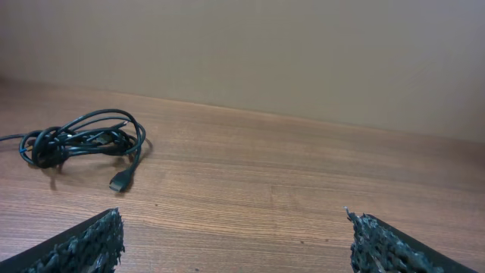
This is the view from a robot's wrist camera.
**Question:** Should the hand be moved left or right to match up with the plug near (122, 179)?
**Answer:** Left

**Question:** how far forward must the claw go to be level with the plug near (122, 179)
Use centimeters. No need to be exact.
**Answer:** About 20 cm

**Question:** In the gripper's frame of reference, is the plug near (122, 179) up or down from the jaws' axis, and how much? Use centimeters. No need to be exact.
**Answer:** Down by 12 cm

